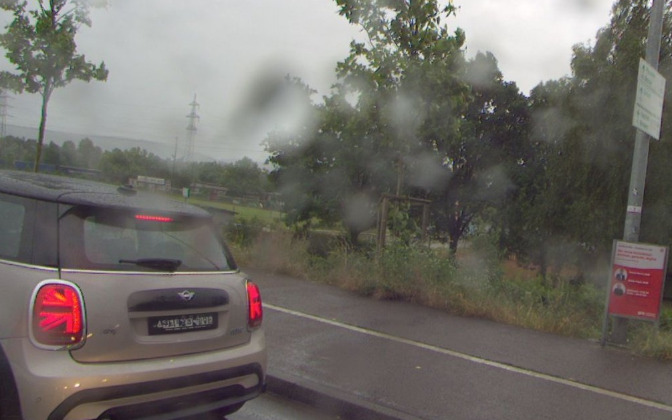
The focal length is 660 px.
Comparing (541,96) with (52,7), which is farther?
(541,96)

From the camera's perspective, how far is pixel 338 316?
7918 mm

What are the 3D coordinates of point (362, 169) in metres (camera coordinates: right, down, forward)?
(2.19, -3.08, 52.51)

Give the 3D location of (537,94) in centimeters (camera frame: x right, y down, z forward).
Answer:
(1211, -667, 3829)

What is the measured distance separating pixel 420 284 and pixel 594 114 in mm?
26749

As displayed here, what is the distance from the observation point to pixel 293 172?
47.0 metres

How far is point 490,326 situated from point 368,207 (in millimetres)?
34392

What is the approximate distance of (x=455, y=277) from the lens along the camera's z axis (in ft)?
31.6

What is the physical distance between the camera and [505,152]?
38994 millimetres

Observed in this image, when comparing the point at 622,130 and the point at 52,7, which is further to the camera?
the point at 622,130

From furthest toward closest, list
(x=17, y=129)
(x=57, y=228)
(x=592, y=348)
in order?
(x=17, y=129)
(x=592, y=348)
(x=57, y=228)

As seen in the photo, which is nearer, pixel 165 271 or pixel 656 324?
pixel 165 271

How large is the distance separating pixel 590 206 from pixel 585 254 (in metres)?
4.25

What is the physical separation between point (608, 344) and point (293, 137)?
38.6m

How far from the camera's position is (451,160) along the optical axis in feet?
133

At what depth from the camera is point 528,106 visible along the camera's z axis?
130 ft

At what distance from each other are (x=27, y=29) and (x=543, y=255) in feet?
93.5

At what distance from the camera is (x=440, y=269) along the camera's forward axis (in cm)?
974

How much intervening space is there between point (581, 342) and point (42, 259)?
20.5 feet

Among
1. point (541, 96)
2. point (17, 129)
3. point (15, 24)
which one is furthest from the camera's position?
point (541, 96)

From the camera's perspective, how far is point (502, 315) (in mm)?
8687

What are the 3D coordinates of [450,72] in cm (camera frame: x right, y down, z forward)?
(188, -216, 1063)

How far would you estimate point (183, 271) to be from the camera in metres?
3.83
